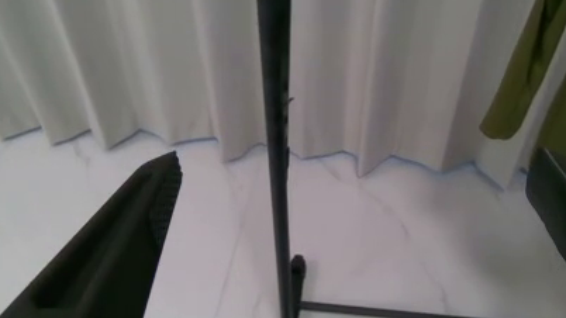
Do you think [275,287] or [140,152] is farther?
[140,152]

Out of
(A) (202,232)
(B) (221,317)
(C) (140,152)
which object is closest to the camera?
(B) (221,317)

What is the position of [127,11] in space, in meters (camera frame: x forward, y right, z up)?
(1.238, -0.403, 0.384)

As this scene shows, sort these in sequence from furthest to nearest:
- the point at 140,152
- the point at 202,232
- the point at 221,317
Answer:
the point at 140,152 → the point at 202,232 → the point at 221,317

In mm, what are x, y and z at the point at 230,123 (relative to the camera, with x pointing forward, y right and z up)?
(1369, -151, 105)

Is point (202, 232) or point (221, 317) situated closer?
point (221, 317)

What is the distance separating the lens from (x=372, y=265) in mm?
1148

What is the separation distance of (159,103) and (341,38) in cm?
57.3

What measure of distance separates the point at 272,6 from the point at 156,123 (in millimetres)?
1061

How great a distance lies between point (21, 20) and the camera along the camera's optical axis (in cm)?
123.6

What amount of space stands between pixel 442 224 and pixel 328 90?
496mm

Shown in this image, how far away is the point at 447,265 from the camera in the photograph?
3.740 feet

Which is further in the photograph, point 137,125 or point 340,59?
point 137,125

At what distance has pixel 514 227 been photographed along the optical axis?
1.223 metres

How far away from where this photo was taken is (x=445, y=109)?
1.254 meters

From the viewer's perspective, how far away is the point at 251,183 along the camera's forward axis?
4.530ft

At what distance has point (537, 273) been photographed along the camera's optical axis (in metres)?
1.095

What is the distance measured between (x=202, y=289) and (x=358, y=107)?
0.650 m

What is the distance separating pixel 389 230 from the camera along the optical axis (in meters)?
1.232

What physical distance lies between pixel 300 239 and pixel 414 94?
1.696ft

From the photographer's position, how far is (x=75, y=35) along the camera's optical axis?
4.063ft

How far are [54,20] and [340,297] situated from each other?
1.014 meters

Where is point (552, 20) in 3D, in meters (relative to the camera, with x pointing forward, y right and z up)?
(0.614, 0.379, 0.195)
